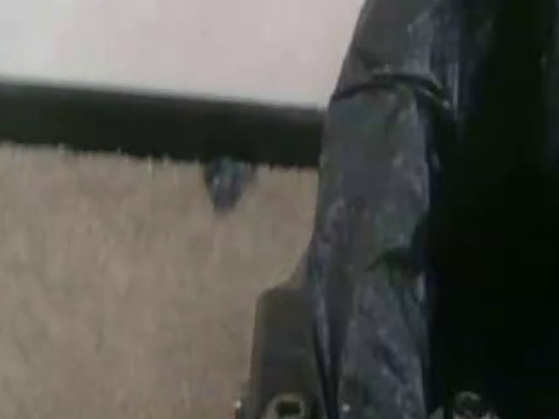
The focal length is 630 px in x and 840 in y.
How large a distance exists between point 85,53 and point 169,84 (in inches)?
2.73

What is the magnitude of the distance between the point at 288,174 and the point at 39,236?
0.704 feet

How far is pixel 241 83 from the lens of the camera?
528 mm

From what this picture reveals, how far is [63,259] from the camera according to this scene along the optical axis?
500mm

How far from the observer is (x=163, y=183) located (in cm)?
54.7

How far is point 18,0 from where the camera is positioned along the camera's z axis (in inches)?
18.68

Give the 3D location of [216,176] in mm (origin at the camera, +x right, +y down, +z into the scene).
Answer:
(-55, -21, 552)

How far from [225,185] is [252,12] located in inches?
4.80

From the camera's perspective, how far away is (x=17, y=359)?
457 mm

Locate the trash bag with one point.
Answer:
(375, 290)

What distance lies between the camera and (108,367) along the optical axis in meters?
0.462

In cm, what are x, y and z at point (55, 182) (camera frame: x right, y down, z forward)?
(-19.0, -1.7, 53.4)

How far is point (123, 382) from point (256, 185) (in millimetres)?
176

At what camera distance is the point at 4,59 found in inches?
20.00

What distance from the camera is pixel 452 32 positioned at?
0.113 meters
